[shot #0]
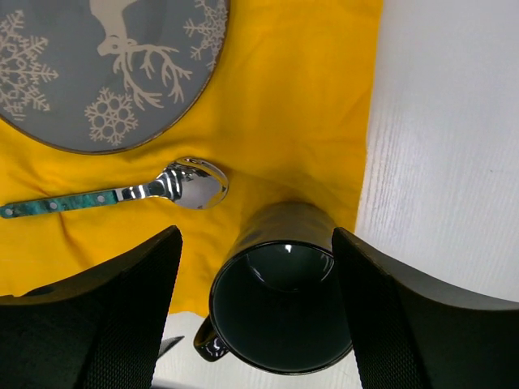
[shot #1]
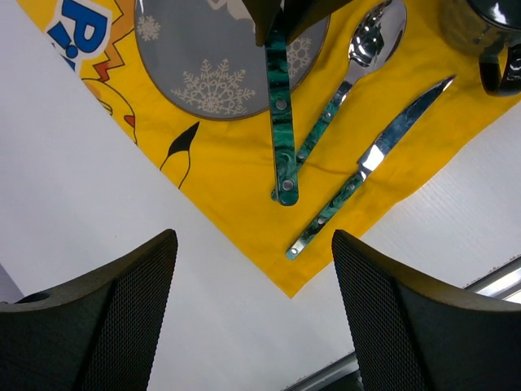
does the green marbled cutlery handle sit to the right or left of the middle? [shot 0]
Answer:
Left
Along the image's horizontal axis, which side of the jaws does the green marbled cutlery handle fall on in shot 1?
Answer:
Right
